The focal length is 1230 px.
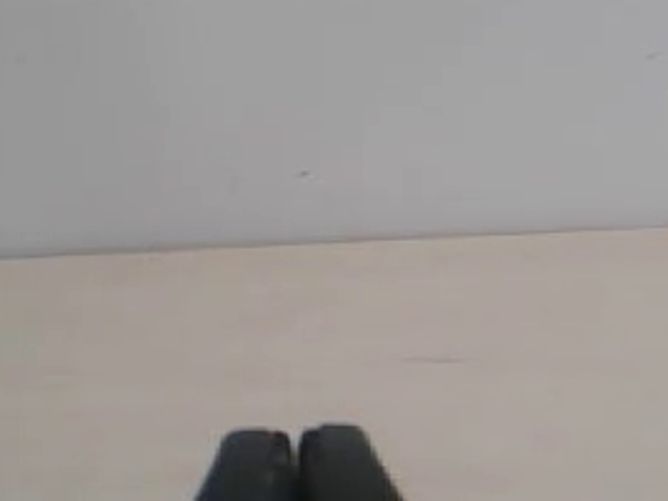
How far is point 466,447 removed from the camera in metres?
0.500

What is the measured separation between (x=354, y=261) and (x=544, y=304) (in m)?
0.114

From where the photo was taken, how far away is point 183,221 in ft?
2.314

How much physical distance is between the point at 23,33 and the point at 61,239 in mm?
123

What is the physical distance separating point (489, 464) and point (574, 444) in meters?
0.036

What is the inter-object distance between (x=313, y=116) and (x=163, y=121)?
84 mm

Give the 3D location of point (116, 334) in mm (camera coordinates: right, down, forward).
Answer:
(-109, 42, 618)

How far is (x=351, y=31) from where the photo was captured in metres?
0.655

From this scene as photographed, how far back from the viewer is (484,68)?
657mm

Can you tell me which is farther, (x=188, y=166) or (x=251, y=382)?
(x=188, y=166)

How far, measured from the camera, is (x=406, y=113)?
2.198 feet

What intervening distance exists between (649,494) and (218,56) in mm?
331

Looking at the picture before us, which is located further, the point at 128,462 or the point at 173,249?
the point at 173,249

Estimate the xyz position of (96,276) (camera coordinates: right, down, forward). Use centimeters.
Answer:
(-13.2, 1.5, 68.3)

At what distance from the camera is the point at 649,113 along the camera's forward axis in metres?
0.659

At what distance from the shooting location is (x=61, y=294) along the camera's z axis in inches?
26.19

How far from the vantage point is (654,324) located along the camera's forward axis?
22.77 inches

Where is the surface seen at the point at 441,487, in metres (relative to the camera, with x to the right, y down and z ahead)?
(0.040, 0.089, 0.475)

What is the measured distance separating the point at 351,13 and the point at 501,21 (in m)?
0.079

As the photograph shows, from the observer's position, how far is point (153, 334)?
0.615 metres
